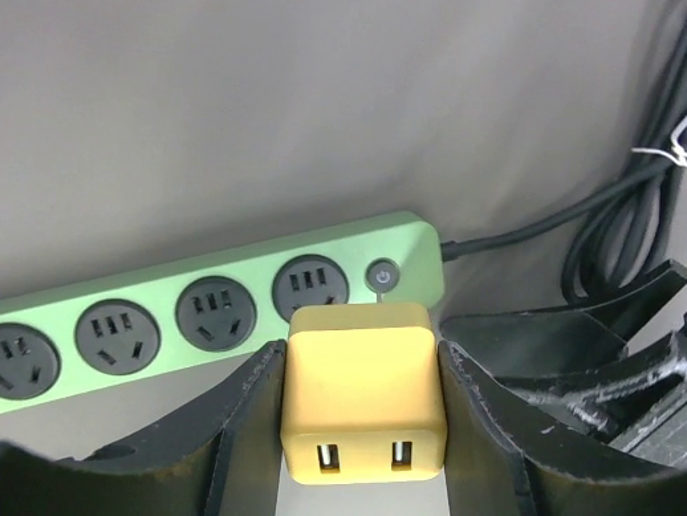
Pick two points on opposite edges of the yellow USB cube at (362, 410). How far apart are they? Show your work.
Physical size ≈ 5.0 cm
Endpoints: (358, 303), (365, 484)
Size in pixels = √((365 − 358)² + (484 − 303)²) = 181 px
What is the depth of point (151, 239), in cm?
25.6
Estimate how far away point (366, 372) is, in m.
0.134
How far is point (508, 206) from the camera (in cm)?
28.8
